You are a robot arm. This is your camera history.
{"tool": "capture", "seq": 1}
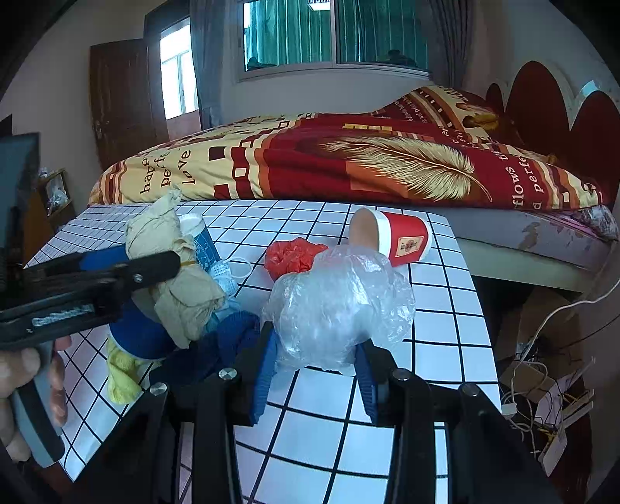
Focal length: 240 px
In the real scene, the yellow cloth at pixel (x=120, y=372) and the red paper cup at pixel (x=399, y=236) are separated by 0.285 m, point to point.
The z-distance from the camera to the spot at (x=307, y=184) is 0.430 m.
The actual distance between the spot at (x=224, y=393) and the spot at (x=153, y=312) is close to 0.110 m.
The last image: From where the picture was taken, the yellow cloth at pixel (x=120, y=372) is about 0.134 m away.
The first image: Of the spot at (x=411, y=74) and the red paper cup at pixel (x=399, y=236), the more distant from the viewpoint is the spot at (x=411, y=74).
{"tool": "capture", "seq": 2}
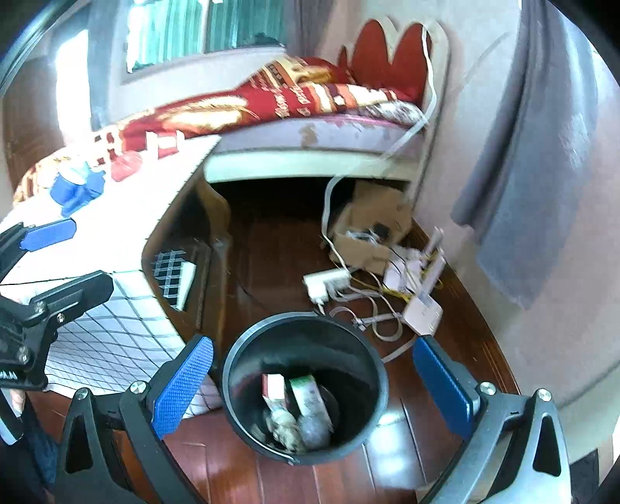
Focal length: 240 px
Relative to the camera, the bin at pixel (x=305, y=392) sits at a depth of 0.472 m.
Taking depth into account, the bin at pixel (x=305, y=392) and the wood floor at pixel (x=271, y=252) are 0.533 m apart.
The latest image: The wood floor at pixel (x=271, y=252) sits 0.870 m from the camera.
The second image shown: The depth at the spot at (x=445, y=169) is 0.703 m.
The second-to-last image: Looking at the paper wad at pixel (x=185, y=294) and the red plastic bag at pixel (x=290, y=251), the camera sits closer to the paper wad.
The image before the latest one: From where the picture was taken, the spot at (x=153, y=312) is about 0.139 m away.
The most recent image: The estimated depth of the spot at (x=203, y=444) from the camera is 0.385 m.
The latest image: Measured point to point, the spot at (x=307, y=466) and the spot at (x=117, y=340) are 0.440 m apart.
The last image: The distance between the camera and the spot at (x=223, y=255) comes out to 0.712 m.
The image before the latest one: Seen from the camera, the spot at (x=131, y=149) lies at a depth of 1.717 m.
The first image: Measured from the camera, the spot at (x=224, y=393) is 0.067 m away.
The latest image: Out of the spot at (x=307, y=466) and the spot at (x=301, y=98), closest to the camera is the spot at (x=307, y=466).
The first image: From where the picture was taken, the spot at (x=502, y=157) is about 0.355 m away.
